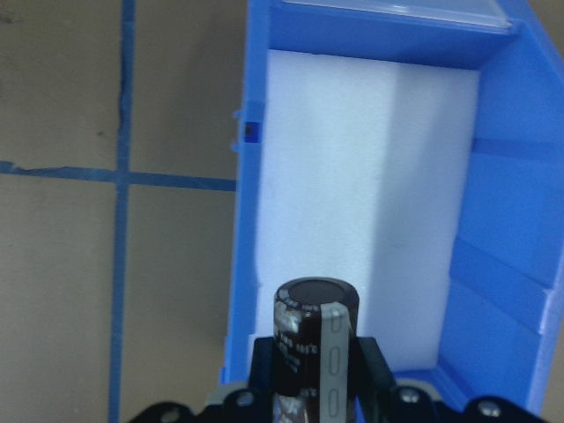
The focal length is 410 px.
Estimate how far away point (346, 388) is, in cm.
14.2
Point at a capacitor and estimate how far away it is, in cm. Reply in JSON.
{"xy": [315, 308], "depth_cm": 13.8}
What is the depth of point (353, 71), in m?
0.328
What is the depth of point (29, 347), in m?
0.355
